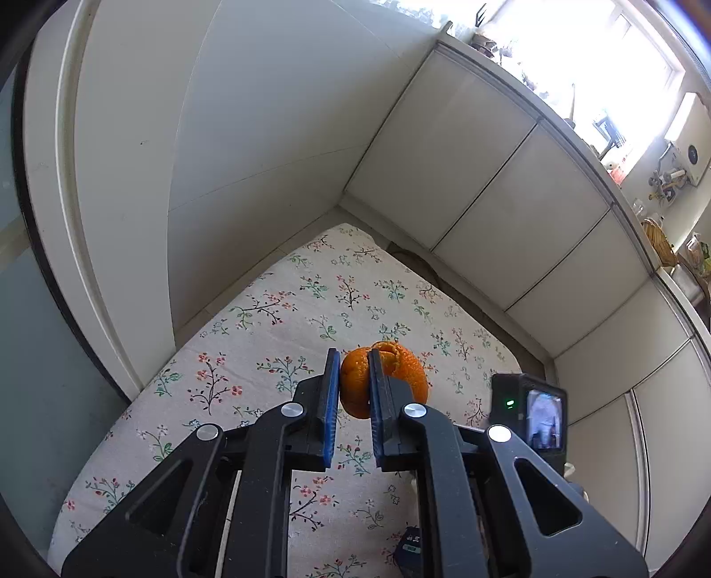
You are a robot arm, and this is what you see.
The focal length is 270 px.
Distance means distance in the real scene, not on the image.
1. distance the point at x=396, y=412 and the point at x=508, y=87
92.7 cm
2. For the log: distance between the point at x=141, y=437 and the point at x=161, y=250?
15.7 cm
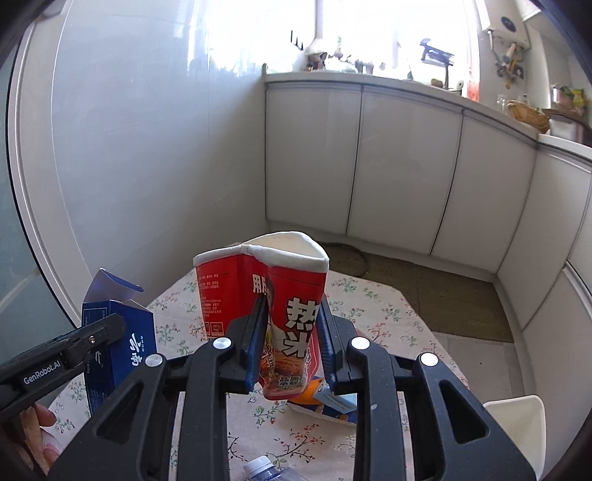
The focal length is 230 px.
3. distance the point at x=444, y=344 and the point at x=448, y=103
84.7 cm
4. For the log: distance between the point at x=262, y=309 and the point at x=341, y=81?
87.8 cm
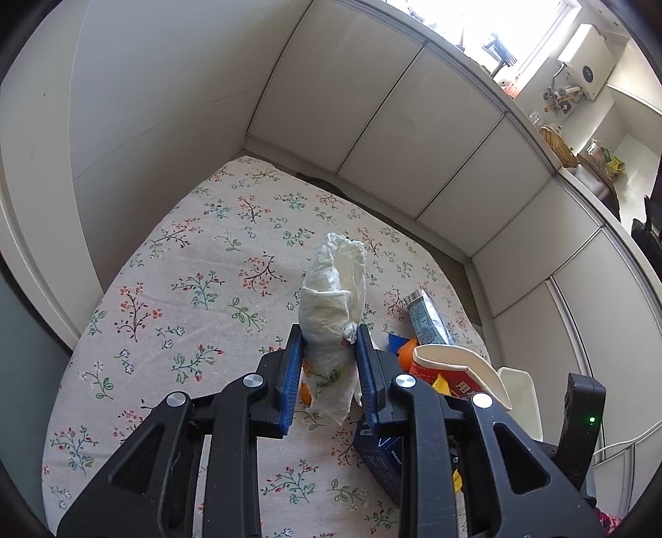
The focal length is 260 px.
5. distance the point at x=393, y=116 and the point at x=426, y=217
47.3 cm
6. For the log: distance between the point at x=264, y=228 and the point at x=357, y=130?
68.7 cm
